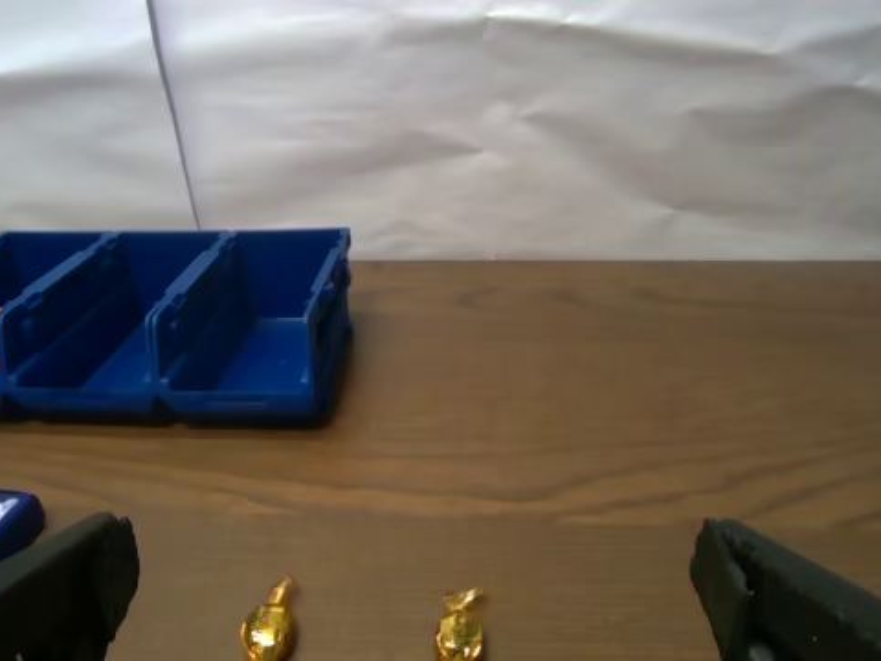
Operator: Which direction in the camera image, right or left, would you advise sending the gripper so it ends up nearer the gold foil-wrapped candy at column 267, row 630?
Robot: Left
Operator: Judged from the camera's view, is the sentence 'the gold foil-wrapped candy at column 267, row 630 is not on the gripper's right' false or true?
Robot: True
